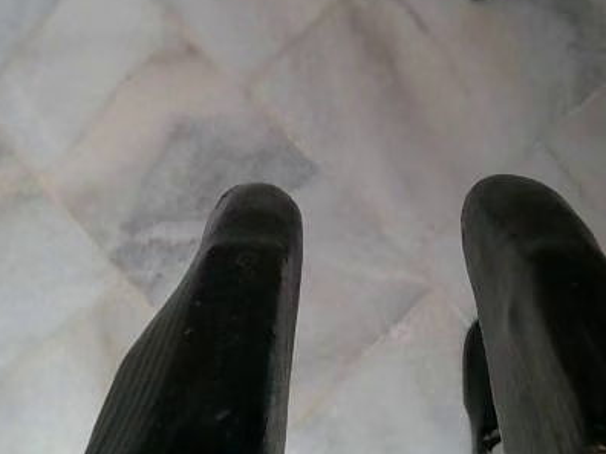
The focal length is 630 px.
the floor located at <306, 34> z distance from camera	689 mm
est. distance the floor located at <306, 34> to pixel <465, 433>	459 mm
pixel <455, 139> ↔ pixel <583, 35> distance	178 mm
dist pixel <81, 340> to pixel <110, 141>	226 mm
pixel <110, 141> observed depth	723 mm
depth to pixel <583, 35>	638 mm
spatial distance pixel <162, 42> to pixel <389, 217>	331 mm
